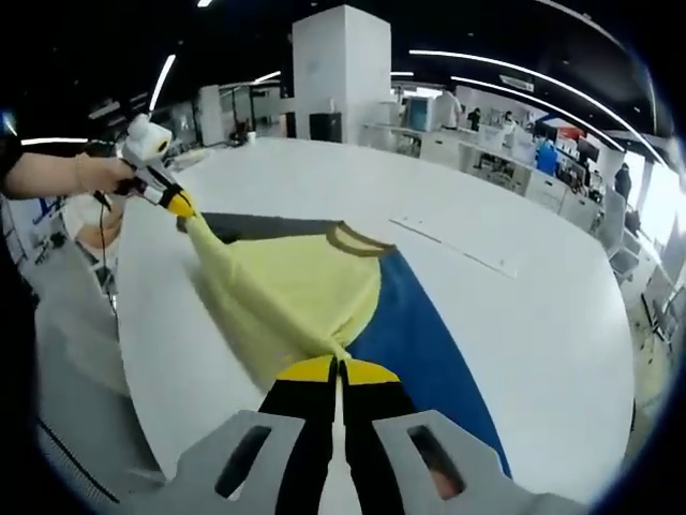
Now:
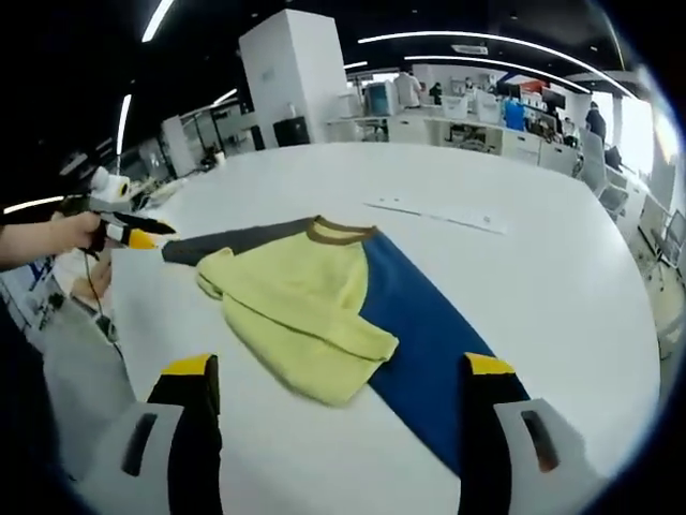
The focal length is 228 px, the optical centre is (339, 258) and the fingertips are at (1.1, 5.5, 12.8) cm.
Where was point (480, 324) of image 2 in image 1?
[477, 365]
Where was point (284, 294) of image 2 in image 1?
[293, 293]
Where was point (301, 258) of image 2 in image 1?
[317, 260]
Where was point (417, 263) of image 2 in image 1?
[427, 290]
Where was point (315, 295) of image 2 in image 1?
[324, 301]
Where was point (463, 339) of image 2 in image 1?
[457, 376]
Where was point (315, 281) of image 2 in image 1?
[327, 287]
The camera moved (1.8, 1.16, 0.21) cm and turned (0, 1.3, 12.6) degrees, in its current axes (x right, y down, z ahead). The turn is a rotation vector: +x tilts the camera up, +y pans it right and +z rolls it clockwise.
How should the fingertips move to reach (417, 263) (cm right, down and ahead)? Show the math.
Match in image 1: (427, 290)
Lens distortion: too large to triangulate
Depth ≈ 32.0 cm
Right of the camera ≈ 11.5 cm
Down from the camera ≈ 0.7 cm
Offset = (right, down, depth) - fingertips = (11.5, 0.7, 32.0) - (1.1, 5.5, 12.8) = (10.4, -4.8, 19.2) cm
Is that point where the fingertips would close? no
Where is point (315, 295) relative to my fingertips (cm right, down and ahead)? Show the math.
Match in image 1: (324, 301)
Lens distortion: small
Without the rotation = (324, 301) rotated by (0, -1.3, -12.6) degrees = (329, 304)
Parallax in x = 329 - 315 = 14 px
Pixels from centre = 329 - 339 = -10 px
Depth = (focal length * move right - pixels from centre * move ahead) / parallax = (228 * 1.8 - (-10) * 0.21) / 14 = (410.4 - (-2.1)) / 14 = 412.5 / 14 = 29.5 cm
Right of the camera = (x - centre x) * depth / focal length = (315 - 339) * 29.5 / 228 = -3.1 cm
Down from the camera = (y - centre y) * depth / focal length = (295 - 258) * 29.5 / 228 = 4.8 cm
Offset = (right, down, depth) - fingertips = (-3.1, 4.8, 29.5) - (1.1, 5.5, 12.8) = (-4.2, -0.7, 16.7) cm
Is that point where the fingertips would close? no
